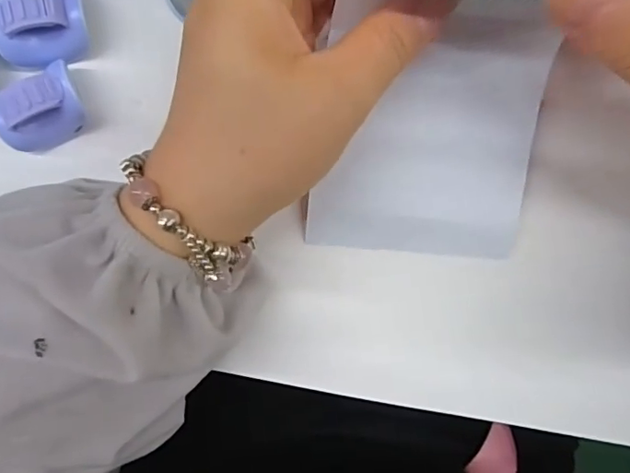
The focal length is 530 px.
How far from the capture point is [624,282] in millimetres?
243

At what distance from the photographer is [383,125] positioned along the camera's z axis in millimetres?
221

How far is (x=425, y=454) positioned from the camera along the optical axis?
1.086ft

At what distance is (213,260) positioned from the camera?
17.5 cm

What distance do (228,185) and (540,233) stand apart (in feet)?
0.471

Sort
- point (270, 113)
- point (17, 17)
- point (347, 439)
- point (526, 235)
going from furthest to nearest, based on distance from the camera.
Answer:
point (347, 439) → point (526, 235) → point (17, 17) → point (270, 113)

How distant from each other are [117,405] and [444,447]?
0.220 m

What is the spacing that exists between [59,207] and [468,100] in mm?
163

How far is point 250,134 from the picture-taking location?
159 mm

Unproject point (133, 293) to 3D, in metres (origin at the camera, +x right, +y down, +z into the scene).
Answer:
(-0.059, 0.018, 0.164)

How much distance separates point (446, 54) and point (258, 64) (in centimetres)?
8.8

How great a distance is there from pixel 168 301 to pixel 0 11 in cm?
14.3

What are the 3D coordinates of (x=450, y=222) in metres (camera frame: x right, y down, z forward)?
(0.057, -0.006, 0.239)

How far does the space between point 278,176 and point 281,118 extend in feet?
0.061

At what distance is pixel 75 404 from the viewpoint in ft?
0.570

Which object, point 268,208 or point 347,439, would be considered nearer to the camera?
point 268,208

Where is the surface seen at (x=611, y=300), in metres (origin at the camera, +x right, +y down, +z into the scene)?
(0.122, 0.027, 0.243)

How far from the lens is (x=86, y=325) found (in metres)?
0.156

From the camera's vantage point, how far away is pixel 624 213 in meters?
0.240

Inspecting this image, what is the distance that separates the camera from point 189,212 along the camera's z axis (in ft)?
0.555

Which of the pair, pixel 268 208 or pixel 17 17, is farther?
pixel 17 17

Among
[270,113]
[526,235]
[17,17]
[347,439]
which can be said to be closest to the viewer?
[270,113]
